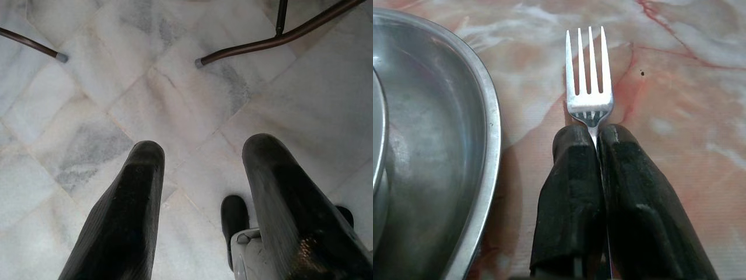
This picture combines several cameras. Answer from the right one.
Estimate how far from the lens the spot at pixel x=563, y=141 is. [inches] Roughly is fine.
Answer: about 4 in
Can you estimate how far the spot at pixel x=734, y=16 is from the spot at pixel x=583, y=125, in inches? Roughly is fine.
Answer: about 7 in
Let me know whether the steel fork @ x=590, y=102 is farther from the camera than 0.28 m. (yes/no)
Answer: no
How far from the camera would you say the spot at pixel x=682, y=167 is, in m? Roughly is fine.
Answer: about 0.11 m
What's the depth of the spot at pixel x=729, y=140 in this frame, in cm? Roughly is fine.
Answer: about 12 cm
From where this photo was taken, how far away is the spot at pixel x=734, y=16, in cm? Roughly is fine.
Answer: about 19 cm
